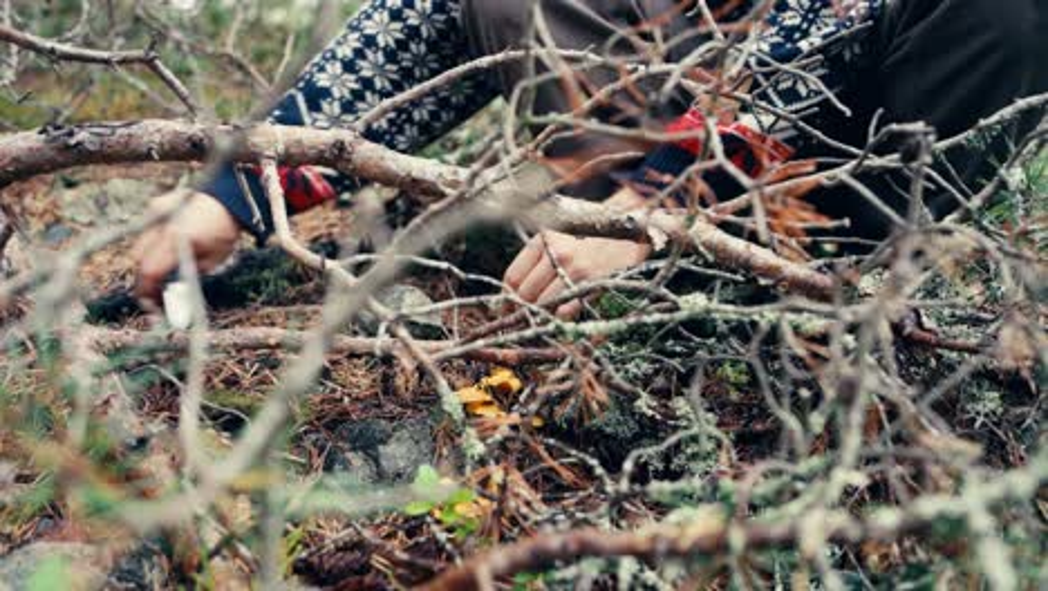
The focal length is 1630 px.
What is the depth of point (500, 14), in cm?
131.6
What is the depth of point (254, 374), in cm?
124.7
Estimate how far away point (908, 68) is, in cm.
128.2
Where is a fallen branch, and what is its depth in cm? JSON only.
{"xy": [296, 341], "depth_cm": 113.3}
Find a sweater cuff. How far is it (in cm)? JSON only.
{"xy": [242, 198], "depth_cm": 137.6}
